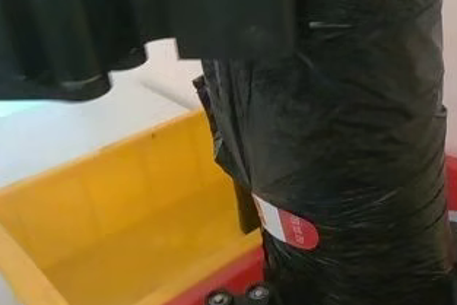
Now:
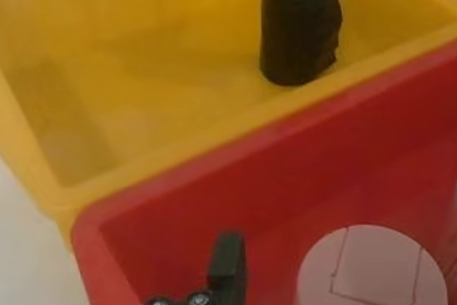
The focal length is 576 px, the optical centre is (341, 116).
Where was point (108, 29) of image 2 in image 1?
[109, 223]
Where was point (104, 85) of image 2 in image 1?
[110, 269]
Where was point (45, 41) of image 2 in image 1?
[57, 242]
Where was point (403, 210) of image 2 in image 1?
out of view
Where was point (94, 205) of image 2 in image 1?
out of view
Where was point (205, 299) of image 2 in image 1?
on the gripper
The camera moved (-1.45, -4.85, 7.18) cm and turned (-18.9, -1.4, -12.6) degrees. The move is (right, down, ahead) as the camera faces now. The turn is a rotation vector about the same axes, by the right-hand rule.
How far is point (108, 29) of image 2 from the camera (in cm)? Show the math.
Same point in image 1: (109, 223)
Lens distortion: small
Without the rotation = (109, 223) rotated by (18.9, 1.4, 12.6) degrees = (127, -19)
Disparity in y = -19 - 29 = -48 px
Pixels from centre = -19 - 116 = -135 px
Depth = (focal length · move down - pixels from centre · move ahead) / disparity = (576 · (-4.85) - (-135) · 7.18) / (-48) = (-2793.6 - (-969.3)) / (-48) = -1824.3 / (-48) = 38.0 cm
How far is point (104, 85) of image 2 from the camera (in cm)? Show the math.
Same point in image 1: (110, 269)
Lens distortion: small
Without the rotation = (110, 269) rotated by (18.9, 1.4, 12.6) degrees = (124, 26)
Disparity in y = 26 - 85 = -59 px
Pixels from centre = 26 - 116 = -90 px
Depth = (focal length · move down - pixels from centre · move ahead) / disparity = (576 · (-4.85) - (-90) · 7.18) / (-59) = (-2793.6 - (-646.2)) / (-59) = -2147.4 / (-59) = 36.4 cm
